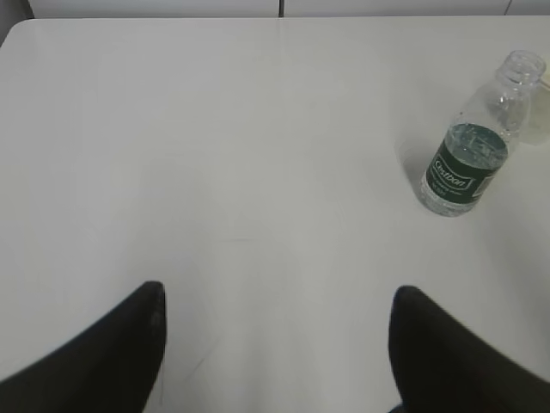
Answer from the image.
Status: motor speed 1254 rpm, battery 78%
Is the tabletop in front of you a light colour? Yes, the tabletop is white.
What's the z-distance of the bottle near (468, 155) from the camera? (Unit: metres) ~0.377 meters
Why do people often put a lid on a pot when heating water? A lid keeps the heat in, so the water boils faster.
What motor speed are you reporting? The motor speed is 1254 rpm.
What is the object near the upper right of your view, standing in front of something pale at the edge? It is a clear plastic bottle with a dark green label.
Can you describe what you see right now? I see a mostly empty white tabletop with a clear, green-labelled bottle at the upper right and my two dark gripper fingers at the bottom.
